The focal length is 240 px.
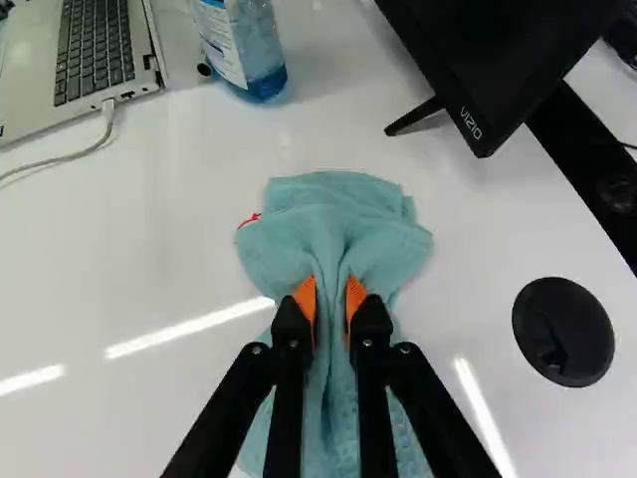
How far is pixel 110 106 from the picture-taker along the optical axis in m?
0.267

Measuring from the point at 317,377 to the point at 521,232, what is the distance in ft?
0.750

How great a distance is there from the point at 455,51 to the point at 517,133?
0.441ft

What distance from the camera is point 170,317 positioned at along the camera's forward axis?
206 millimetres

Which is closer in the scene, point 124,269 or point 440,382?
point 440,382

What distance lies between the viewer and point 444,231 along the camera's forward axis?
9.00 inches

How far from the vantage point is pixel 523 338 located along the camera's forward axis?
0.197 meters

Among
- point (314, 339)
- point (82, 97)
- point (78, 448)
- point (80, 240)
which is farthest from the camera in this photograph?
point (82, 97)

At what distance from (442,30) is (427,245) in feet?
0.593

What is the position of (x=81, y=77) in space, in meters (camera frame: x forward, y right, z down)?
(0.283, -0.309, -0.215)

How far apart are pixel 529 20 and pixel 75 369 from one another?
1.353ft

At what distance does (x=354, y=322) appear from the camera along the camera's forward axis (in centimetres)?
13.7

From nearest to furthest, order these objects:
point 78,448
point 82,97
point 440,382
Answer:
point 440,382 → point 78,448 → point 82,97

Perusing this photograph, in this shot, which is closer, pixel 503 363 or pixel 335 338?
pixel 335 338

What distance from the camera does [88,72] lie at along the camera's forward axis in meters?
0.284

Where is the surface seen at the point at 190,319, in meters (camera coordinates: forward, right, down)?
(0.206, -0.119, 0.061)

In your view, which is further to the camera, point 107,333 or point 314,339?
point 107,333

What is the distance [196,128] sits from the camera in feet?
0.883

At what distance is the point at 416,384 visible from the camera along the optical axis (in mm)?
105

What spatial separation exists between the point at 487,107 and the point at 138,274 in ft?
1.074

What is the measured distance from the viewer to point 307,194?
21.5cm

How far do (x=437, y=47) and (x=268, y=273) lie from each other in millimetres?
247

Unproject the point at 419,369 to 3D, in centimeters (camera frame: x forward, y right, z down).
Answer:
(11.2, 4.3, 5.7)
